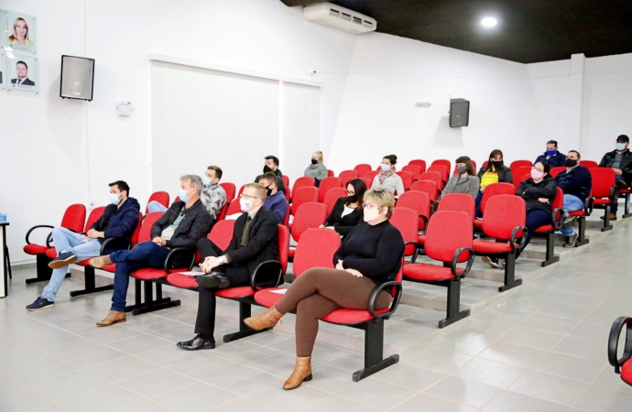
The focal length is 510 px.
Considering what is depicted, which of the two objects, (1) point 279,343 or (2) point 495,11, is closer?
(1) point 279,343

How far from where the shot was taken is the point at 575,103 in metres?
10.1

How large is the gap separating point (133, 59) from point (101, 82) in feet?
2.06

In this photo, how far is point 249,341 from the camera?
3.68 meters

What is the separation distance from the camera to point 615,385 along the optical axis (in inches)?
113

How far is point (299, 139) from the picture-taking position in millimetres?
10180

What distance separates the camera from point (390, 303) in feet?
10.8

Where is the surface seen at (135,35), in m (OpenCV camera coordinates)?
(-2.60, -2.46, 7.35)

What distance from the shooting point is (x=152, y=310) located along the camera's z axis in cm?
447

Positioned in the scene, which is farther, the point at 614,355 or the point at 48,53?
the point at 48,53

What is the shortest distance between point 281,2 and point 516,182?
5.30 meters

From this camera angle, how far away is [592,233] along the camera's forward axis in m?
7.09

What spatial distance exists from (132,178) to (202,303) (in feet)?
14.6

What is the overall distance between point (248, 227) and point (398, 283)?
47.4 inches

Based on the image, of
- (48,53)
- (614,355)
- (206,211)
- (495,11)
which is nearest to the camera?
(614,355)

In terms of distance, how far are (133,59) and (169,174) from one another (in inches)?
68.7

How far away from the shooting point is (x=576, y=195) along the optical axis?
21.5 ft

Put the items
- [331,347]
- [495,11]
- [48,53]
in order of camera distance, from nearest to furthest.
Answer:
[331,347] → [48,53] → [495,11]

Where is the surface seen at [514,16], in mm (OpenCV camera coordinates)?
(3210, -3061, 8266)

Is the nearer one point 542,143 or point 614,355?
point 614,355

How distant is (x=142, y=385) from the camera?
9.57 ft

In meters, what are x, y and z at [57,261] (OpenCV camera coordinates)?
(-2.27, 0.49, 4.49)

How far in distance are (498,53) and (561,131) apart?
203 cm
